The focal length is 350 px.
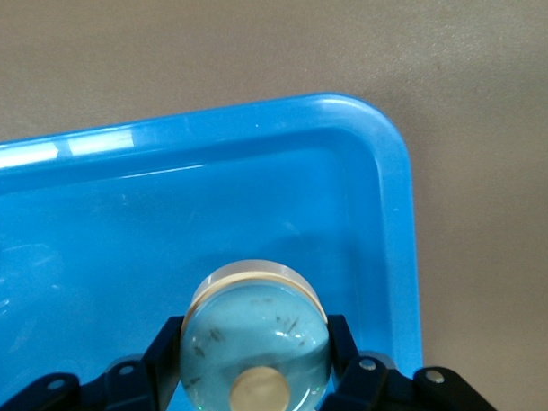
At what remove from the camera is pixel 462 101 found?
0.168m

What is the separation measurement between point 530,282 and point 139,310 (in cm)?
21.8

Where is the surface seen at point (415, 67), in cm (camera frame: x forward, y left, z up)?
(16.6, -6.8, 6.7)

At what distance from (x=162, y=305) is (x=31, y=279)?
73 mm

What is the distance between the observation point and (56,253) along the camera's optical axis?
0.623 ft

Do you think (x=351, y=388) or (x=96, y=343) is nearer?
(x=351, y=388)

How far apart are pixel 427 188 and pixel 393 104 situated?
46 millimetres

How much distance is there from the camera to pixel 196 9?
16.3 centimetres

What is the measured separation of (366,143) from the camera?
0.144 m

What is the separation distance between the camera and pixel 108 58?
0.169m

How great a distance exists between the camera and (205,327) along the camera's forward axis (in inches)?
4.72

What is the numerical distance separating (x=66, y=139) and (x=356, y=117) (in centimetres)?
11.8

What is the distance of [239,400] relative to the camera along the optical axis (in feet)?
0.368

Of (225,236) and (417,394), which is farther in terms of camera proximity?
(225,236)

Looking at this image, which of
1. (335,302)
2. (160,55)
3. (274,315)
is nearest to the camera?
(274,315)

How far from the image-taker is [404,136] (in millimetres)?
173

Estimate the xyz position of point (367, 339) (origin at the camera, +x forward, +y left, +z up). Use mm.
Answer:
(187, -51, -72)
